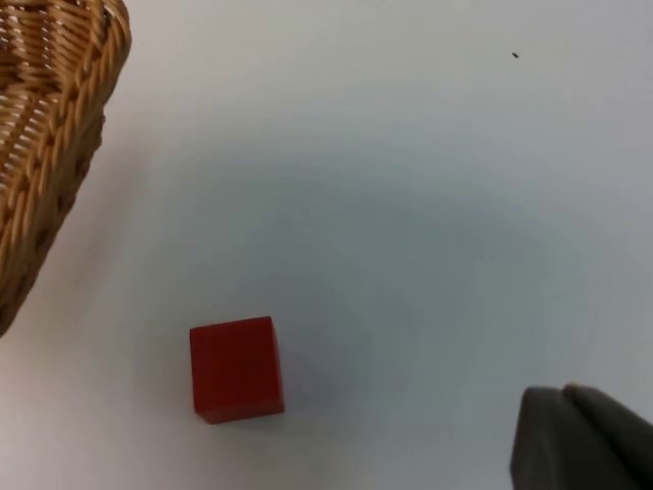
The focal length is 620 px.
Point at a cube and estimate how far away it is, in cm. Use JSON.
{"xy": [237, 369], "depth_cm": 35.7}
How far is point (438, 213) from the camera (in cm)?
45.3
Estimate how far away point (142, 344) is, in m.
0.414
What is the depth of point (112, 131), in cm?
48.1
